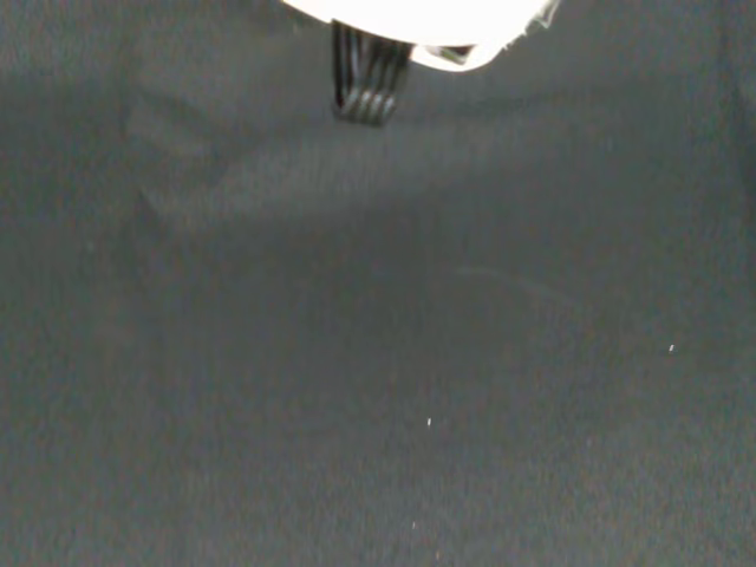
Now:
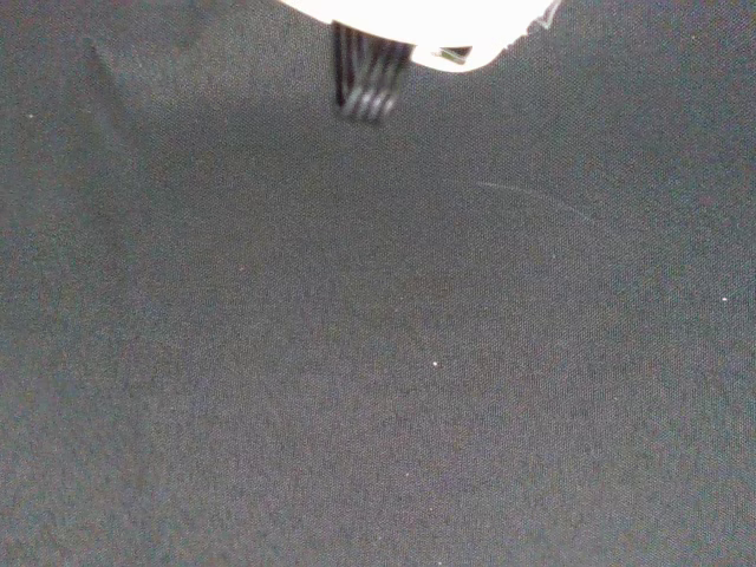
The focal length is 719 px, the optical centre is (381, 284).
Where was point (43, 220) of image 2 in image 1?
[99, 336]
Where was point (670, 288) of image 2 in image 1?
[645, 350]
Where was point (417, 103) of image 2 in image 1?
[405, 210]
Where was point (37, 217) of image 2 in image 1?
[94, 334]
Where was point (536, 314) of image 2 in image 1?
[528, 383]
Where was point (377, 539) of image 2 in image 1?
out of view
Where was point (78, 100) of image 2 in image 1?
[128, 235]
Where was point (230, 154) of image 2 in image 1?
[253, 266]
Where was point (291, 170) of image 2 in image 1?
[304, 275]
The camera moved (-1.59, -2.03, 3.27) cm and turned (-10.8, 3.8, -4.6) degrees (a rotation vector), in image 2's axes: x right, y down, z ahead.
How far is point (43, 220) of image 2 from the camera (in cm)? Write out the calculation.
Match in image 1: (99, 336)
Lens distortion: small
Without the rotation = (99, 336) rotated by (10.8, -3.8, 4.6) degrees = (42, 174)
Disparity in y = 174 − 220 = -46 px
Pixels from centre = 174 − 284 = -110 px
Depth = (focal length × move down − pixels from centre × move ahead) / disparity = (719 × (-2.03) − (-110) × 3.27) / (-46) = (-1459.57 − (-359.7)) / (-46) = -1099.87 / (-46) = 23.9 cm
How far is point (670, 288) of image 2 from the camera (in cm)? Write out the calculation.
Match in image 1: (645, 350)
Lens distortion: small
Without the rotation = (645, 350) rotated by (10.8, -3.8, 4.6) degrees = (591, 233)
Disparity in x = 591 − 670 = -79 px
Pixels from centre = 591 − 381 = 210 px
Depth = (focal length × move right − pixels from centre × move ahead) / disparity = (719 × (-1.59) − 210 × 3.27) / (-79) = (-1143.21 − 686.7) / (-79) = -1829.91 / (-79) = 23.2 cm
